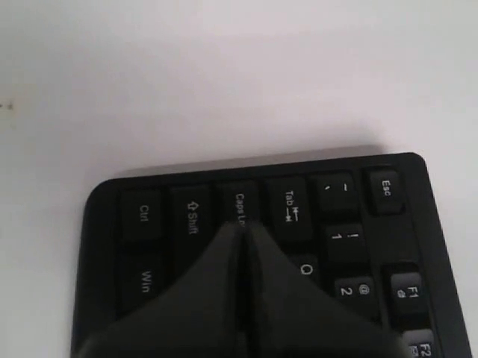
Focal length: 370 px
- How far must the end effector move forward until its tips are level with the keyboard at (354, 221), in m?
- Roughly 0.023 metres.
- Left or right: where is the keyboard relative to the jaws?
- Right.
